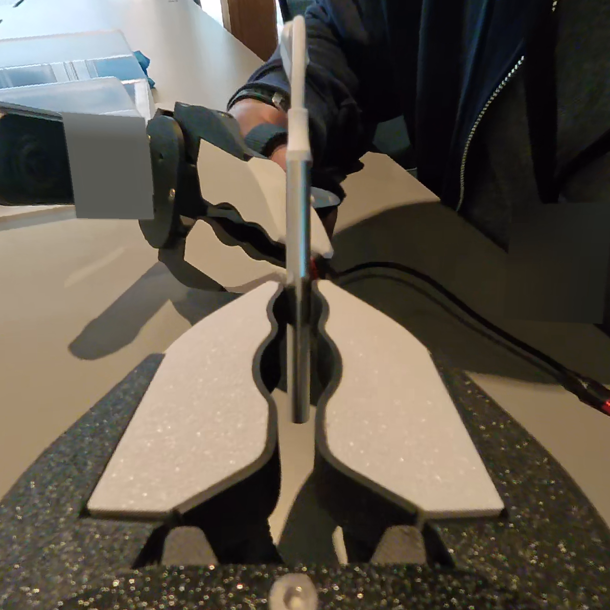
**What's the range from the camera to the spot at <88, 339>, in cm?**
About 25.7 cm.

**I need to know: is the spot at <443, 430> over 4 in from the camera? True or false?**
False.

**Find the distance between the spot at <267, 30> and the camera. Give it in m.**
About 1.589 m.

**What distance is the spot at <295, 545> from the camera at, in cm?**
About 16.6 cm.

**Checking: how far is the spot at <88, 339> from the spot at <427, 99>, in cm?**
About 31.0 cm.

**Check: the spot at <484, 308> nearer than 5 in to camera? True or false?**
False.

